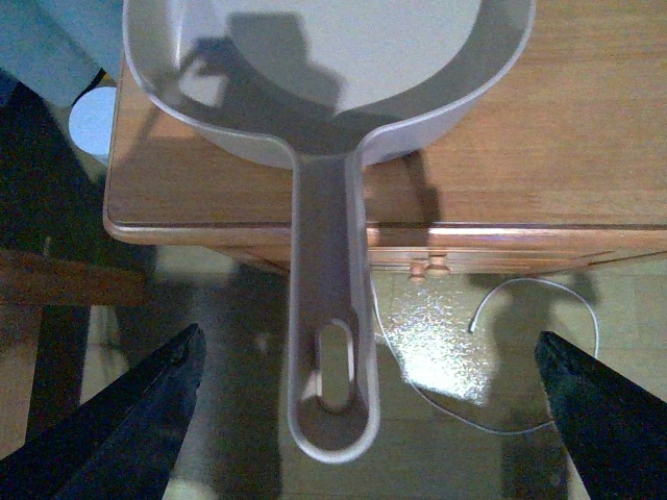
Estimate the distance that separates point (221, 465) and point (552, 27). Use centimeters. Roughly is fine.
Somewhere around 75 centimeters.
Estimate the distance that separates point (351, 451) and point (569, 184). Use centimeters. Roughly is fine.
Somewhere around 21 centimeters.
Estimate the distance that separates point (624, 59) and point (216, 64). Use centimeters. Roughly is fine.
Somewhere around 26 centimeters.
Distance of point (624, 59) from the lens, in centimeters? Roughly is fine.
About 26 centimeters.
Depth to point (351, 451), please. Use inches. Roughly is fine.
5 inches or so.
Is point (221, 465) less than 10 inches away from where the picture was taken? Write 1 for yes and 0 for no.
0
